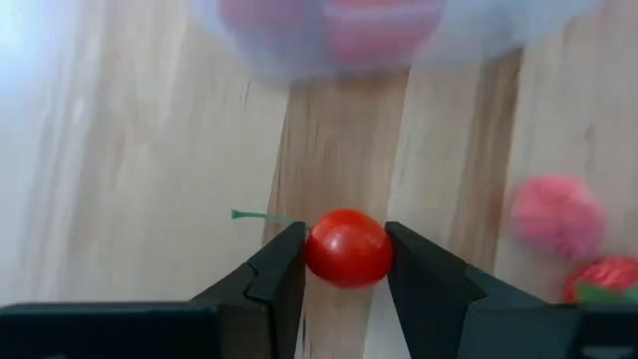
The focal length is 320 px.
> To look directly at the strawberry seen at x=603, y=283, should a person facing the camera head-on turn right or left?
Left
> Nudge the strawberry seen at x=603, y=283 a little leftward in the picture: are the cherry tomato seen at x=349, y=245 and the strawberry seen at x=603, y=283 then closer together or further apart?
Closer together
